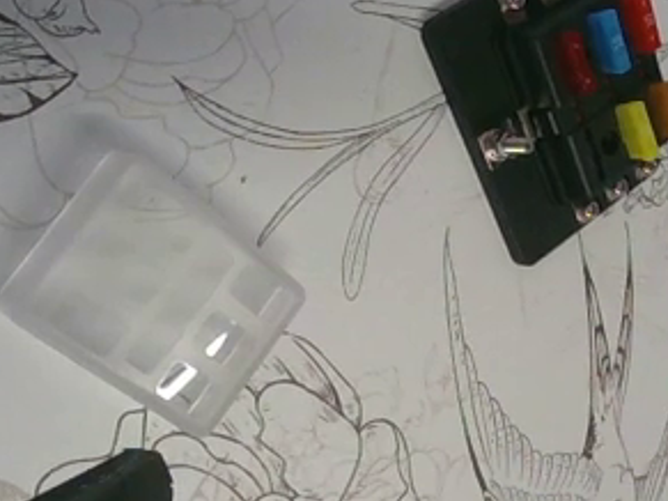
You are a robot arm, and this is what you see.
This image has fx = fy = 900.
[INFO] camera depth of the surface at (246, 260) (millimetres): 252
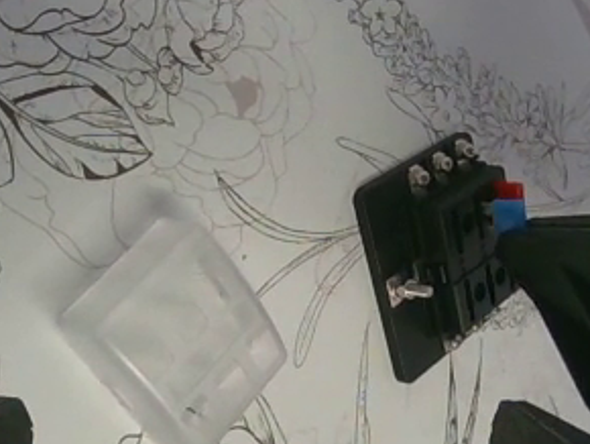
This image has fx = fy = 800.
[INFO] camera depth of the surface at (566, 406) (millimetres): 425
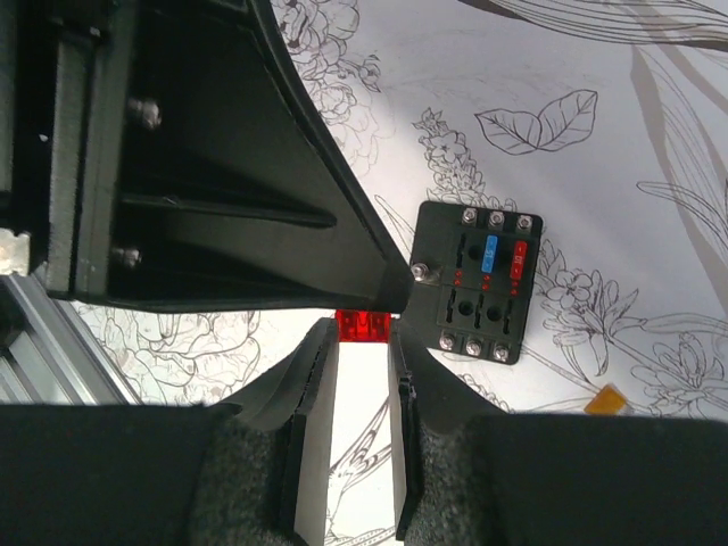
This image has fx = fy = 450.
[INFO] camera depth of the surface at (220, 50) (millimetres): 92
